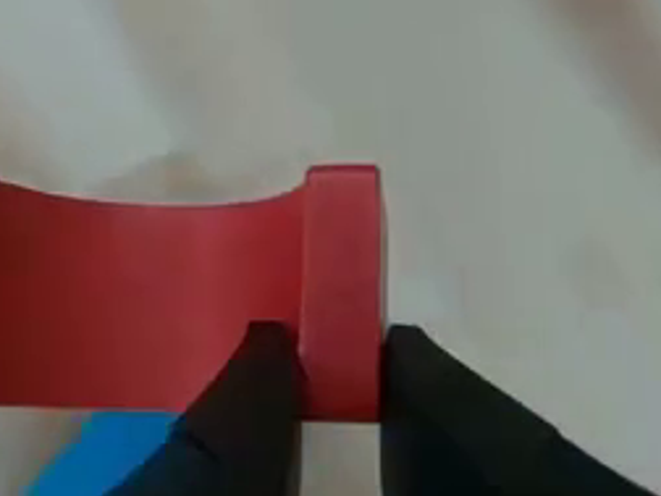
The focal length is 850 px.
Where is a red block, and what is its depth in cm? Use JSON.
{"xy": [77, 303], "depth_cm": 11.8}
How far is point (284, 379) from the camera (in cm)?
8.5
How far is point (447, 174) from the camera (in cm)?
24.3
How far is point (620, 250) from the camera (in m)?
0.248
